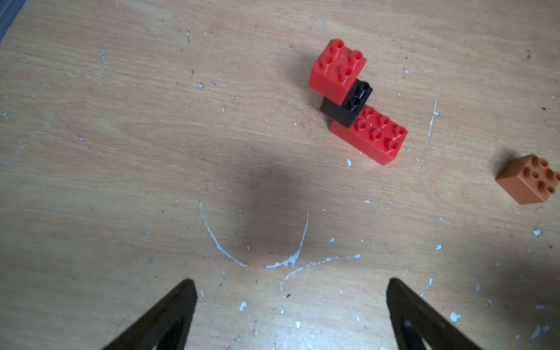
**What vertical jog, in the gripper frame, puts the fingertips in line with the black brick at (345, 109)?**
up 62 millimeters

**how far forward along the tool axis is the square red brick at (336, 69) relative to the finger tips**
102 millimeters

**How far do you have to raise or lower the gripper, in its own frame, to point straight at the long red brick at (372, 136)?**
up 40 millimeters

**The square red brick at (336, 69), left or right of the fingertips, and how much?**
right 37 millimeters

**What's the lateral misalignment of the black brick at (345, 109) relative to the jaws?**
right 48 millimeters

**Checking alignment with the long red brick at (372, 136): does the arm go left or right?**
right

**In the direction the fingers point, how far is the black brick at (345, 109) ahead of the jaws?**
105 millimeters

